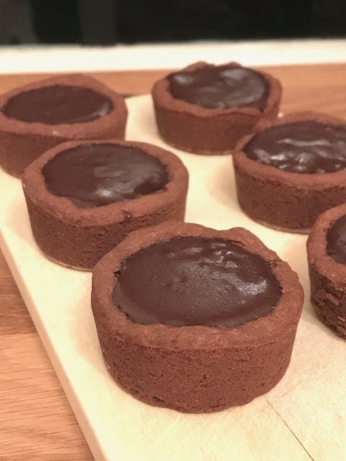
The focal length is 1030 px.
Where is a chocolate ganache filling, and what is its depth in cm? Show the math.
Position in the image: (196, 284)
Edges: (115, 283), (278, 284)
Apparent span = sqrt((278 - 115)**2 + (284 - 283)**2) = 163 px
Physical span ~ 6.2 cm
Depth = focal length * physical span / apparent span = 1030 * 6.2 / 163 = 39.2 cm
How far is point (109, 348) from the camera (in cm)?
38.6
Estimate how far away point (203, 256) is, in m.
0.405
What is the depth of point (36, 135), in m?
0.495
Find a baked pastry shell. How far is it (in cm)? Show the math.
Position in the image: (195, 347)
Edges: (96, 323), (290, 348)
Apparent span = sqrt((290 - 96)**2 + (348 - 323)**2) = 196 px
Physical span ~ 7.3 cm
Depth = focal length * physical span / apparent span = 1030 * 7.3 / 196 = 38.4 cm
